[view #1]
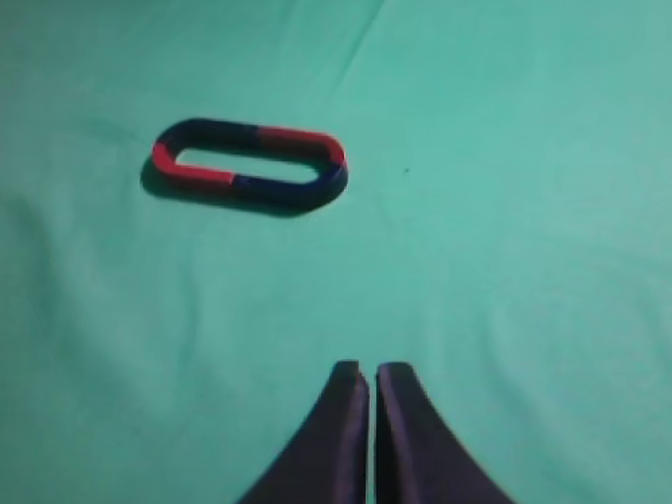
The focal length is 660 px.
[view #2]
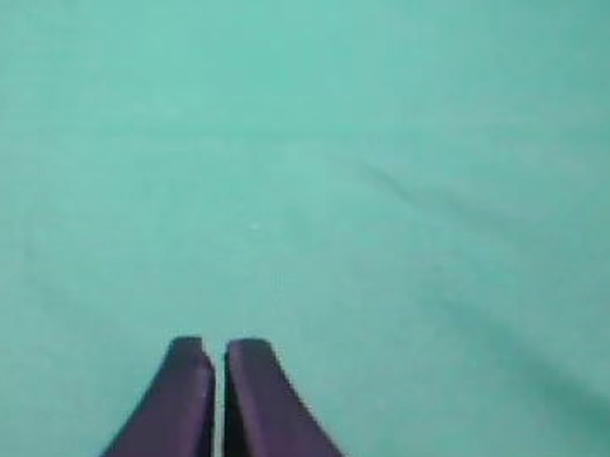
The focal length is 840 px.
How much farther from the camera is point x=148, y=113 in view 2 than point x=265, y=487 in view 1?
30.7 centimeters
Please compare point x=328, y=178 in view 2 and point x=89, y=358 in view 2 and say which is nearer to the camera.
Point x=89, y=358 in view 2
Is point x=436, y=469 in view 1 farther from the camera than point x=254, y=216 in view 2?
No
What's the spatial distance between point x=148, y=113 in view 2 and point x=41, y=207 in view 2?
7.3 centimeters
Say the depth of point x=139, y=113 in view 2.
38.5 centimeters
